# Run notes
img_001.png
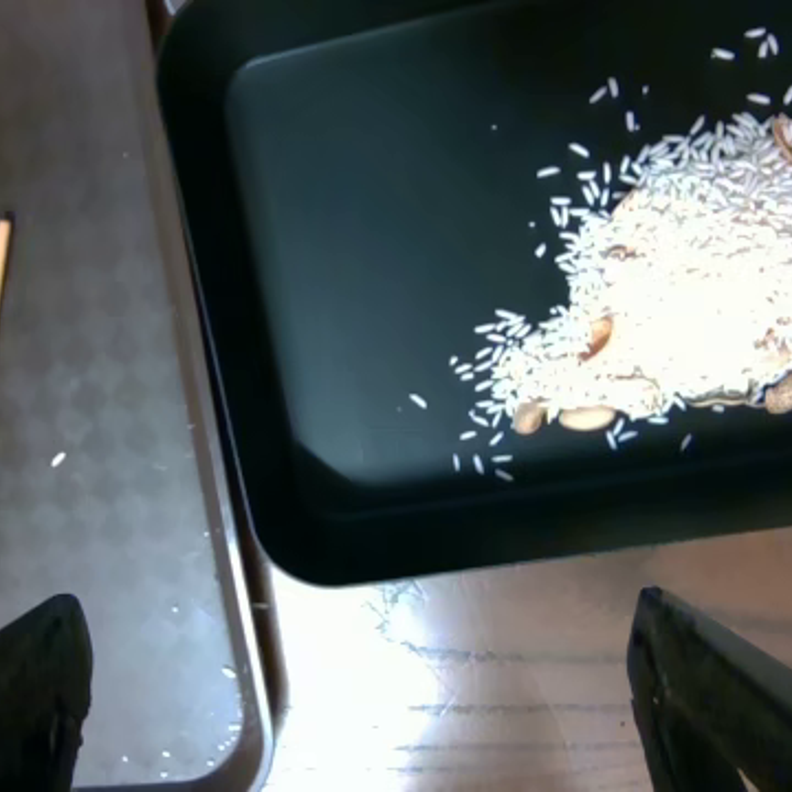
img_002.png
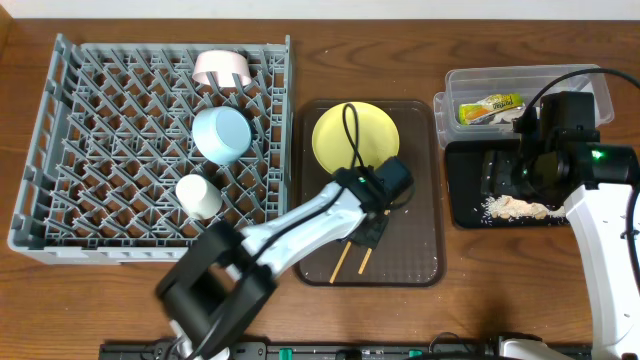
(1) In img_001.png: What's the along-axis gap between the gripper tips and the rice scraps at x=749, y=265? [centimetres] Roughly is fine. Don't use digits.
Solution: Sixteen centimetres.
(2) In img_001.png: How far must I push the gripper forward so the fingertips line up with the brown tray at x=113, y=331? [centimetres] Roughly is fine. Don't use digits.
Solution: Eighteen centimetres.
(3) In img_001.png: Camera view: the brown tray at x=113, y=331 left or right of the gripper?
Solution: Left.
